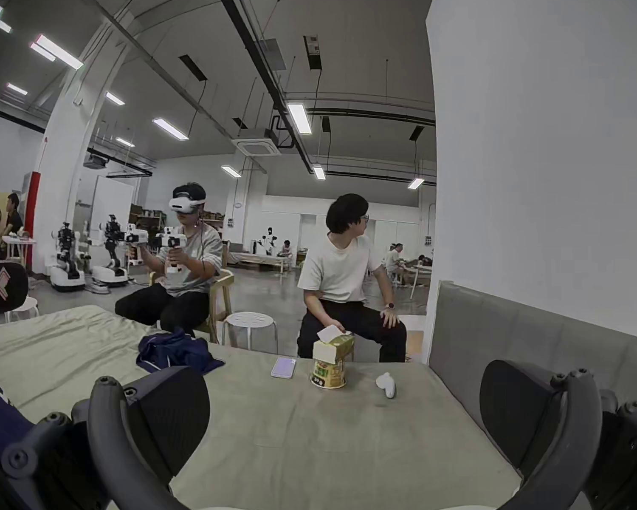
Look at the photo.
Which is closer: pixel (233, 367), pixel (365, 425)? Answer: Pixel (365, 425).
Given pixel (306, 362) and pixel (279, 90), return the one closer to the camera. Answer: Pixel (306, 362).
What's the distance to pixel (443, 267) from the camera position? A rough figure will do. Answer: Approx. 121 cm.
Could you estimate how far pixel (473, 172) is from the camera? A rough figure will do. Answer: Approx. 89 cm.
What is the depth value of pixel (414, 52)? A rough figure will do. Answer: Approx. 370 cm.
How far would I have to move to get from pixel (233, 367) to pixel (365, 425) in a straight line? A rough figure will do. Answer: Approx. 53 cm.
